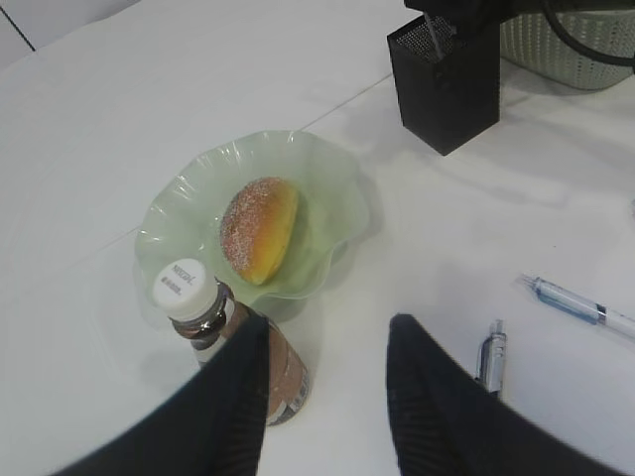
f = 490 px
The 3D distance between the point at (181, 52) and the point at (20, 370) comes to 20.3 inches.
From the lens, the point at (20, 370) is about 18.4 inches away.
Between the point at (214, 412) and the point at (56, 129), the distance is 30.3 inches.
